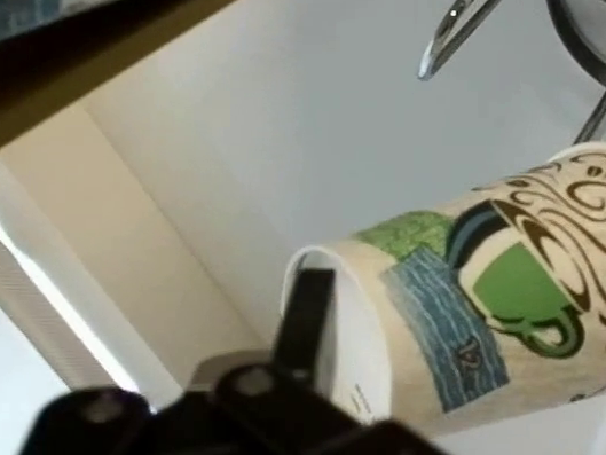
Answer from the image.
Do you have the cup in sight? Yes.
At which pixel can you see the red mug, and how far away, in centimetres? I'd need a view that shows the red mug, and this one doesn't.
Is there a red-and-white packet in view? No.
